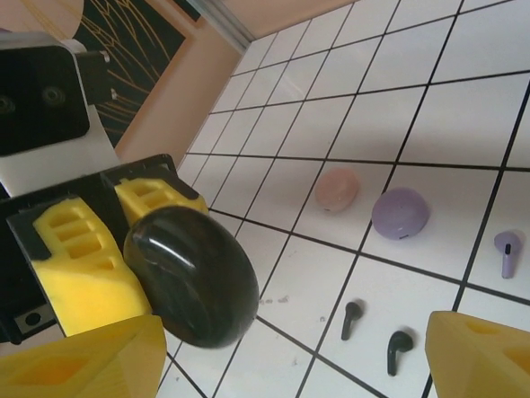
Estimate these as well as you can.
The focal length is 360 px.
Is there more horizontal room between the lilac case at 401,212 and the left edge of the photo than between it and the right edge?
Yes.

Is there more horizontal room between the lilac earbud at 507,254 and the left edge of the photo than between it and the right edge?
Yes.

